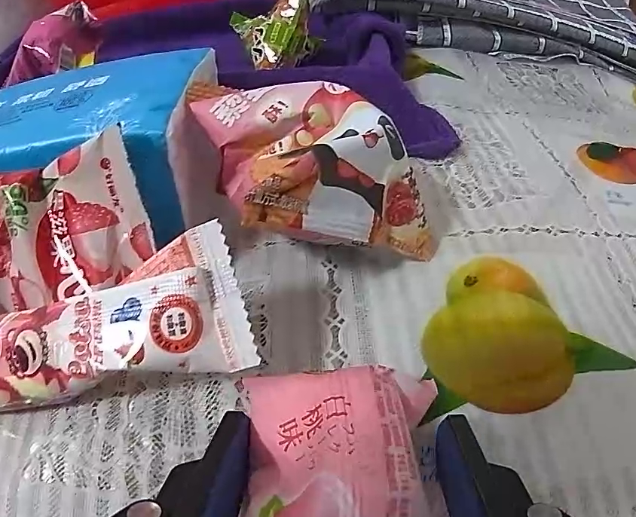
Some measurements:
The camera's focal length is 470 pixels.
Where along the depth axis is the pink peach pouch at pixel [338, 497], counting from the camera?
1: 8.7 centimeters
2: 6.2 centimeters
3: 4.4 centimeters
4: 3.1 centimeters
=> 1: 8.7 centimeters
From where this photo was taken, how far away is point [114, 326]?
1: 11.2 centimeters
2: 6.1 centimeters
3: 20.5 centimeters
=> 1: 11.2 centimeters
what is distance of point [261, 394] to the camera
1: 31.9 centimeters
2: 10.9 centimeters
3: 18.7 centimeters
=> 2: 10.9 centimeters
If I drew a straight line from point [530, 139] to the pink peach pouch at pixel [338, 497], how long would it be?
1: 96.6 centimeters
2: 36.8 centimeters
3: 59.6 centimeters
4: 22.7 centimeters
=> 4: 22.7 centimeters
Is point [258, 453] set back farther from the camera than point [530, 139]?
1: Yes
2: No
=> 2: No
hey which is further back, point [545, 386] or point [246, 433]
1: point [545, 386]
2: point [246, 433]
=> 1: point [545, 386]
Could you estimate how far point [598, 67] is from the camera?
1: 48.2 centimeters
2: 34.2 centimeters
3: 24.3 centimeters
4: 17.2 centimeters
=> 2: 34.2 centimeters
